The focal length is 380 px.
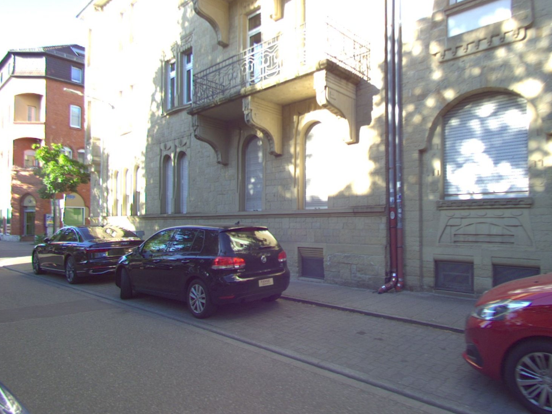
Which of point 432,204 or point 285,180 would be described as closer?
point 432,204

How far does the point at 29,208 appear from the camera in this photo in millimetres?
32113

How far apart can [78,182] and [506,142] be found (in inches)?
1096

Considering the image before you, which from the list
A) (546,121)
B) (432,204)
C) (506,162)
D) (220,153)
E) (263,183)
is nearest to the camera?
(546,121)

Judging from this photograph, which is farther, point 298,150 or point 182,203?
point 182,203

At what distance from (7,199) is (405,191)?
3602 cm

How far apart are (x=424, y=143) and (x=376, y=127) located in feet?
3.39

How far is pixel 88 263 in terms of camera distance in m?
9.30

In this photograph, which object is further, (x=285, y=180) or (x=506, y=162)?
(x=285, y=180)

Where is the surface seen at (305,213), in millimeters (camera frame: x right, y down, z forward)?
(723, 157, 8909)

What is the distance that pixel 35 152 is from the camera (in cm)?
3299

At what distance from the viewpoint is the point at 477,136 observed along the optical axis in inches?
269

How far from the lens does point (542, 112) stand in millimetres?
5999

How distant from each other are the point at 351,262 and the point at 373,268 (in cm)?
56

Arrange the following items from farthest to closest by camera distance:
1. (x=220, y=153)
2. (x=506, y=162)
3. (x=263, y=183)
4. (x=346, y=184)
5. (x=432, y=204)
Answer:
(x=220, y=153), (x=263, y=183), (x=346, y=184), (x=432, y=204), (x=506, y=162)

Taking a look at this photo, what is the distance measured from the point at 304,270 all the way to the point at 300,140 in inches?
123

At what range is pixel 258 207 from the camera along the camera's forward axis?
34.7 feet

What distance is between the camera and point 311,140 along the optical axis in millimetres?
9298

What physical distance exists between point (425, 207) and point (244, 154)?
5531 millimetres

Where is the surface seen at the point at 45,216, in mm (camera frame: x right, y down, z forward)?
(-18353, 786, 31442)

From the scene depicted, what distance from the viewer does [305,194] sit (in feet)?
30.6

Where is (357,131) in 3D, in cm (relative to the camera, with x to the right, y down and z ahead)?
(176, -159, 801)

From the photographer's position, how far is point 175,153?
44.1 ft
